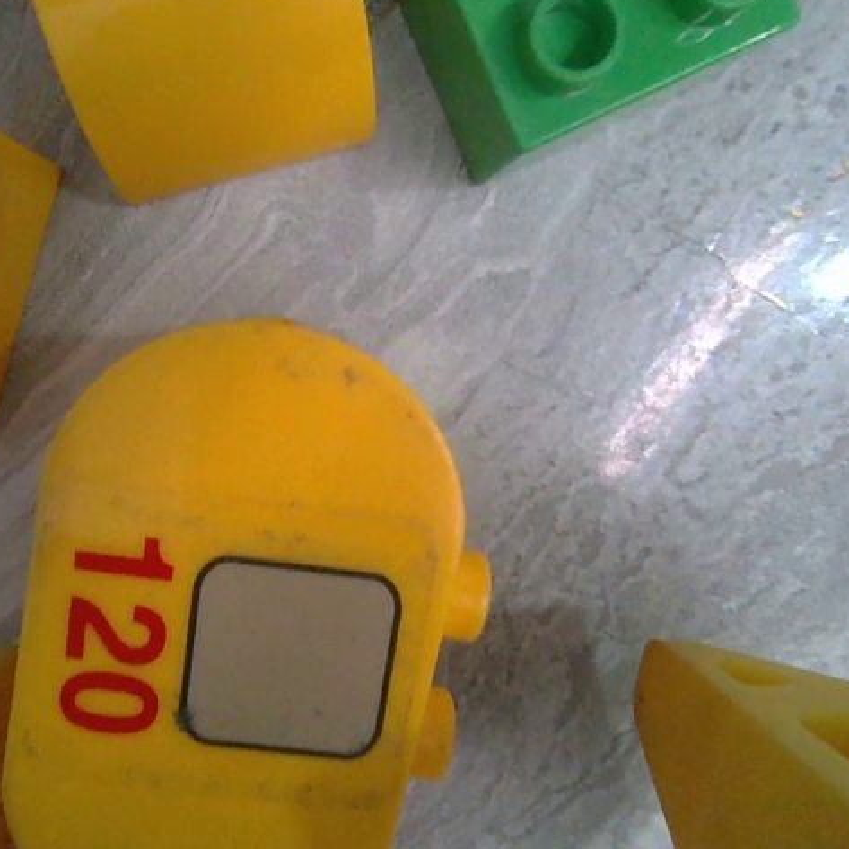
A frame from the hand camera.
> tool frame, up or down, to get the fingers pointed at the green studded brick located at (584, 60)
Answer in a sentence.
For pointing at the green studded brick located at (584, 60), the required vertical shift in the gripper's frame is up.
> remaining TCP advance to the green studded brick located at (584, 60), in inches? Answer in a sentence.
Only counting the approach direction, the green studded brick located at (584, 60) is forward of the fingertip plane by 0.4 inches.
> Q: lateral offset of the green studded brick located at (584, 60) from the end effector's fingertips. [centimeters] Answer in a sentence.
Measured sideways from the fingers, the position of the green studded brick located at (584, 60) is 2.3 centimeters to the right.
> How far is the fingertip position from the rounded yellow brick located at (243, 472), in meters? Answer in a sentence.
From the end effector fingertips to the rounded yellow brick located at (243, 472) it is 0.044 meters.
